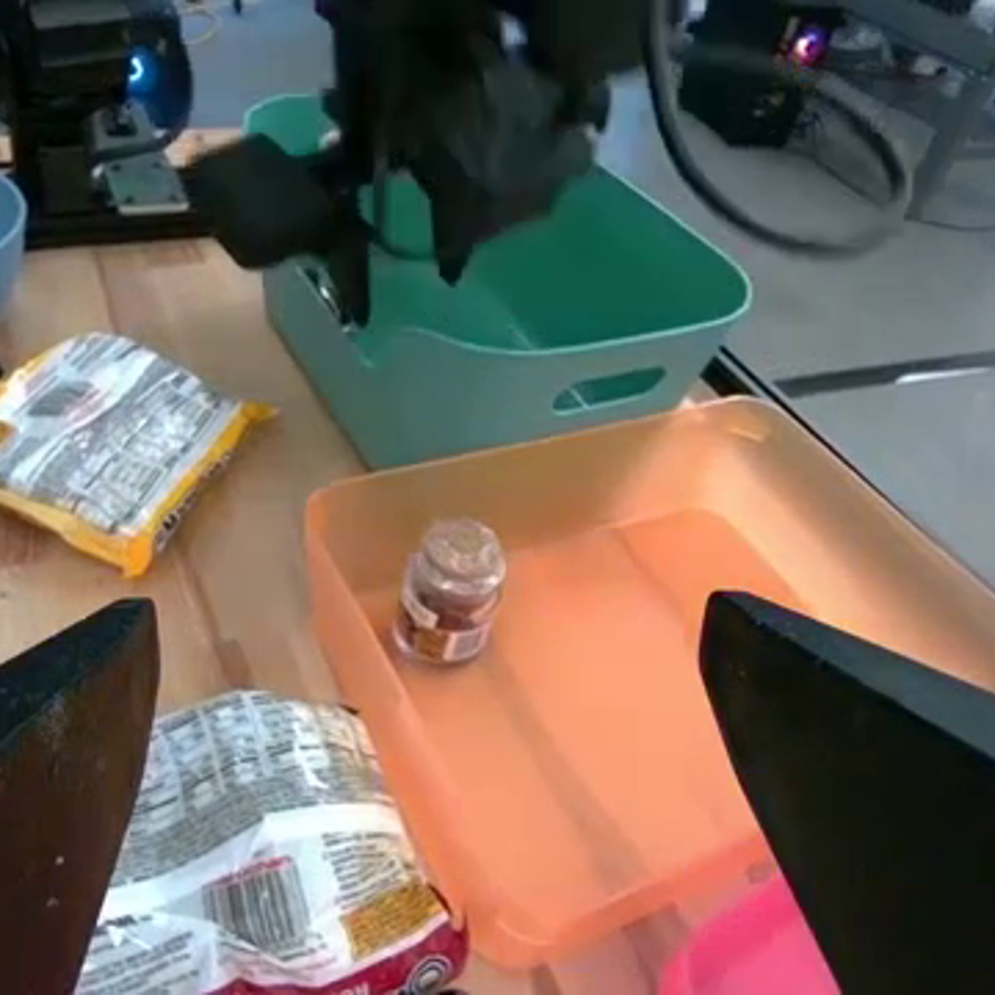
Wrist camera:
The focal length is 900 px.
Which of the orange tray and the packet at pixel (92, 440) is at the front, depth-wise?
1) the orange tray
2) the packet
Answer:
1)
